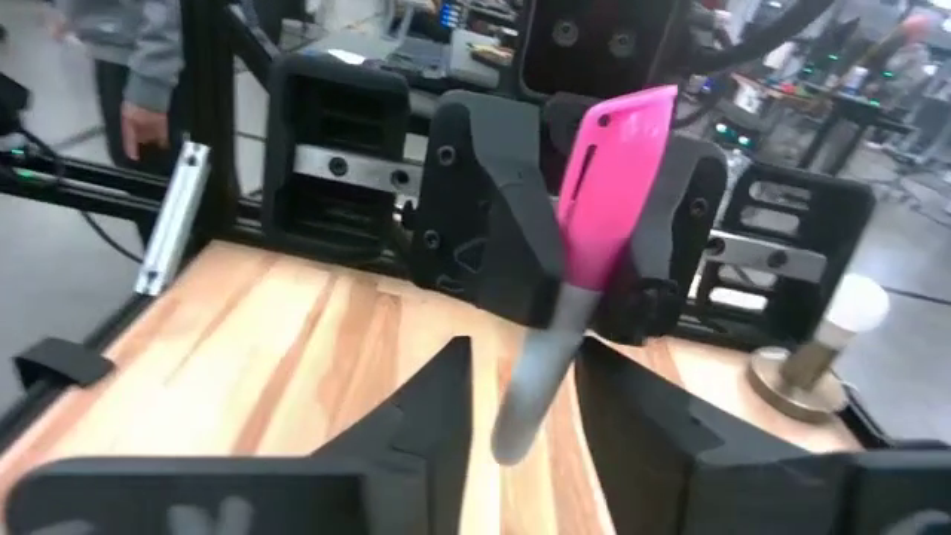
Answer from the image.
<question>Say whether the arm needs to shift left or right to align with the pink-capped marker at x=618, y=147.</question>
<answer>right</answer>
